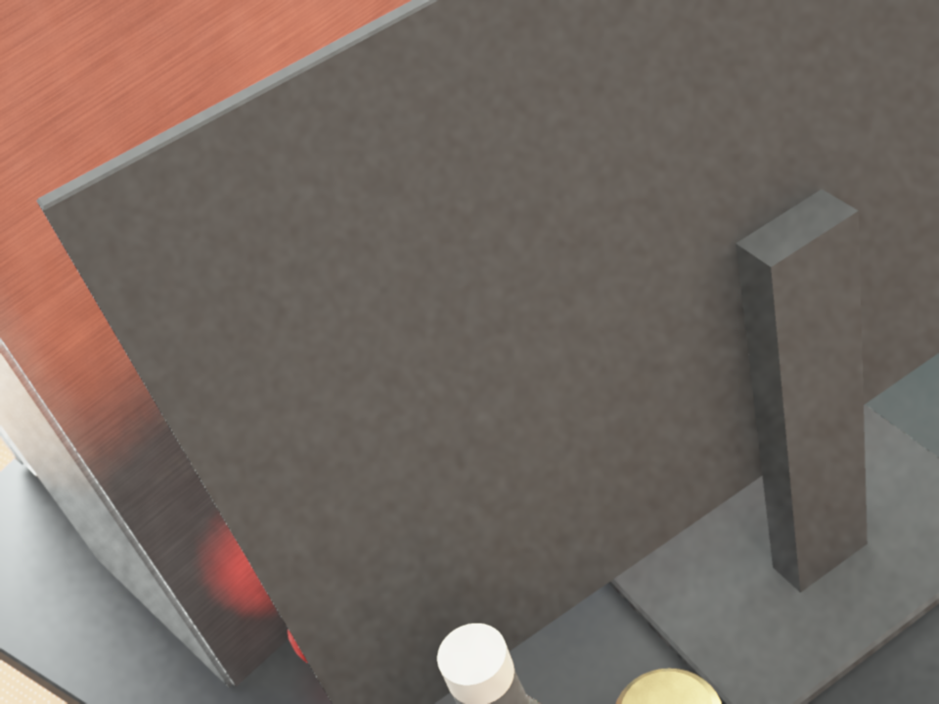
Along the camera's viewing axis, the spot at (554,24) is 49.9 centimetres out.
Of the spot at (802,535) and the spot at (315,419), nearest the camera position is the spot at (315,419).
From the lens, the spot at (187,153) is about 44.3 centimetres away.
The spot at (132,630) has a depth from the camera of 90.3 centimetres.
